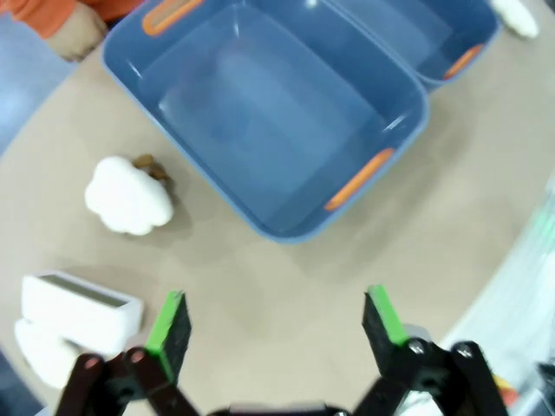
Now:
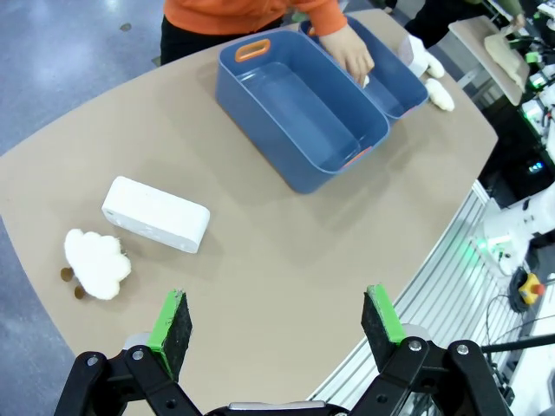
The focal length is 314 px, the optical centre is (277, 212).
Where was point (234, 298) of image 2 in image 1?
[194, 386]
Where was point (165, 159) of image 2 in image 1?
[87, 212]
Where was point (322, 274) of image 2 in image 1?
[312, 351]
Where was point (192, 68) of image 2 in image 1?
hidden
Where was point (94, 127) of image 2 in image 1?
[15, 184]
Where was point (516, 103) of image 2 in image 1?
out of view
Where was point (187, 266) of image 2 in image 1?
hidden
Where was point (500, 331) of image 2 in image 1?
out of view
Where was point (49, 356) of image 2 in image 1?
hidden
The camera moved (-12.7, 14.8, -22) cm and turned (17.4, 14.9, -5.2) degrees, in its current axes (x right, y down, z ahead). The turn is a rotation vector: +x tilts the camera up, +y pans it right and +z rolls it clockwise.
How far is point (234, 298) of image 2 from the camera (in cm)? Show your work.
Match in image 1: (194, 386)
Lens distortion: too large to triangulate
Depth by eye ≈ 42.7 cm
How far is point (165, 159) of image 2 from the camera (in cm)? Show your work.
Match in image 1: (87, 212)
Lens distortion: too large to triangulate
Depth by eye ≈ 46.5 cm
